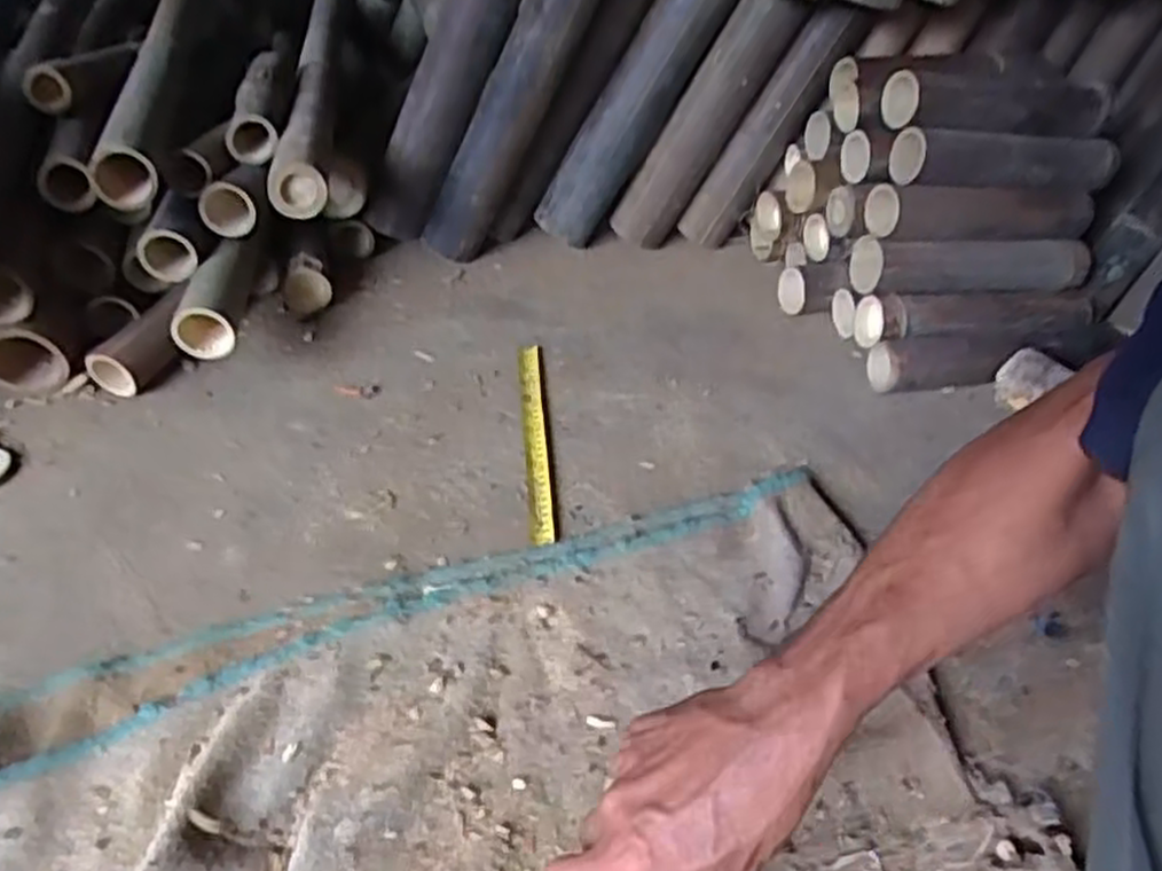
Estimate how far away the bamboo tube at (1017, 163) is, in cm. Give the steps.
Edges: (888, 156), (1118, 163)
Physical span ≈ 24.7 cm
Apparent span = √((1118 - 888)² + (163 - 156)²) = 230 px
Focal length ≈ 900 px
Depth = focal length · physical span / apparent span = 900 · 24.7 / 230 = 96.7 cm
